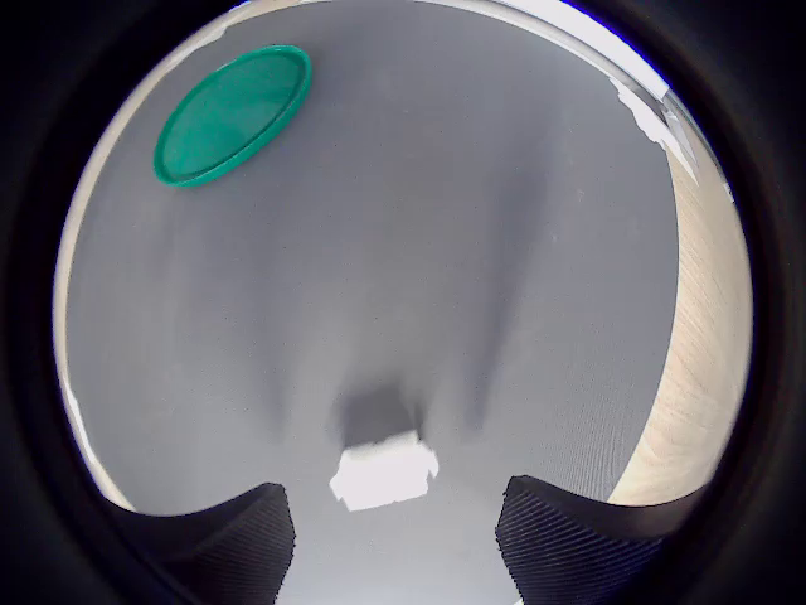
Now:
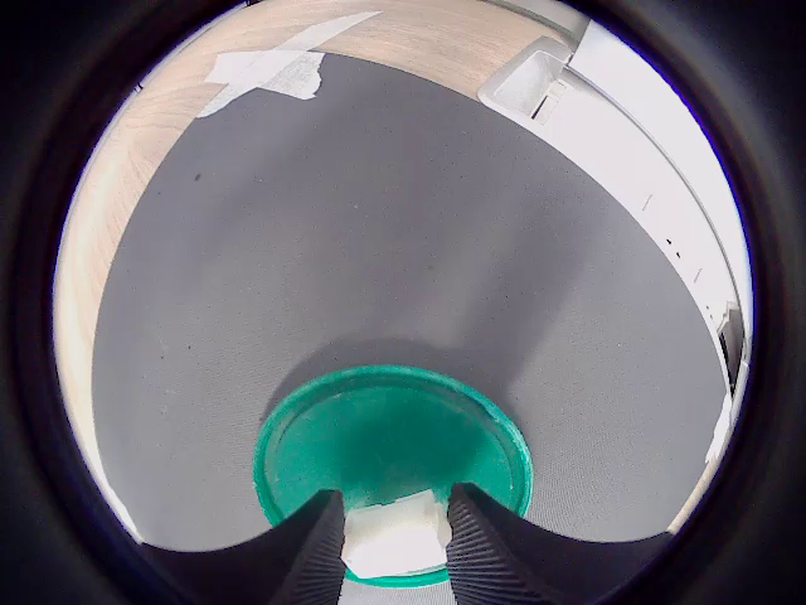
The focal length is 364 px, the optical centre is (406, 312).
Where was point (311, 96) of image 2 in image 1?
[221, 36]
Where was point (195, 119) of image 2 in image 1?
[167, 72]
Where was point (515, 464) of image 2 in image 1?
[293, 56]
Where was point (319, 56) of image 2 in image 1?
[226, 27]
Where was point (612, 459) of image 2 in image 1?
[390, 47]
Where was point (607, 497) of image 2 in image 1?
[411, 67]
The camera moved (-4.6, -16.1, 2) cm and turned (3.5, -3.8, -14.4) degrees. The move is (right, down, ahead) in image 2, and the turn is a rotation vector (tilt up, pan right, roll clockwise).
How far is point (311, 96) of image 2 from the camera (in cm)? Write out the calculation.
In image 1: (221, 36)
Lens distortion: too large to triangulate
Depth ≈ 10.4 cm
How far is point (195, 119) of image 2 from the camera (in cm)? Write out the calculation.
In image 1: (167, 72)
Lens distortion: too large to triangulate
Depth ≈ 10.6 cm
